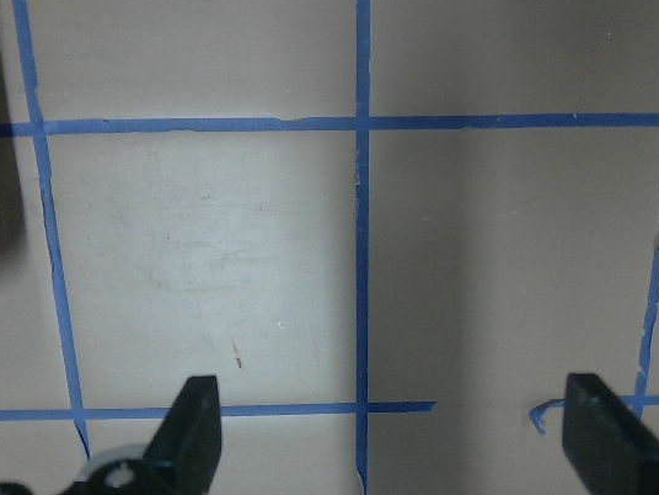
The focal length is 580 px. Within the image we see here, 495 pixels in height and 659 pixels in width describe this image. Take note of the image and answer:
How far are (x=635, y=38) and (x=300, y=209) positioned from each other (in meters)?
0.272

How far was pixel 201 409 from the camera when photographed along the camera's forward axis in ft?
0.421

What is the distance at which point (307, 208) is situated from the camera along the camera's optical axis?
1.444 feet

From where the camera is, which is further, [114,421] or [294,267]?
[114,421]

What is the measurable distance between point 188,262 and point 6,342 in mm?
164

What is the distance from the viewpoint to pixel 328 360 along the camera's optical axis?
0.475 meters

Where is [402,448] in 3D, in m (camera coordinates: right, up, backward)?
(0.063, -0.174, -0.497)

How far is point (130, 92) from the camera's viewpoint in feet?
1.371

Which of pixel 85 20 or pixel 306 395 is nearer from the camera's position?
pixel 85 20

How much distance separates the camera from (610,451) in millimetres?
116

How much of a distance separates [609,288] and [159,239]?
0.359m

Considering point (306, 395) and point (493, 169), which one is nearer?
point (493, 169)

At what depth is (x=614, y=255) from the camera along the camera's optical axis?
1.473 ft

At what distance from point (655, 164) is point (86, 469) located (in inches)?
20.84

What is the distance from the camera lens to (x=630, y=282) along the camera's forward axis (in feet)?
1.492

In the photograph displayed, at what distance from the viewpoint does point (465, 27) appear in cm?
40.4

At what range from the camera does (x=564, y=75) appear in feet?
1.353

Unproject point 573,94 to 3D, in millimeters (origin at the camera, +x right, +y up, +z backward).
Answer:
(179, 112, -416)

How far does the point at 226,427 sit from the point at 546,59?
15.21 inches

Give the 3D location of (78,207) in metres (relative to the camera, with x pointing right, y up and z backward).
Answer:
(-0.189, 0.030, -0.440)

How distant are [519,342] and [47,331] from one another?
0.383 m
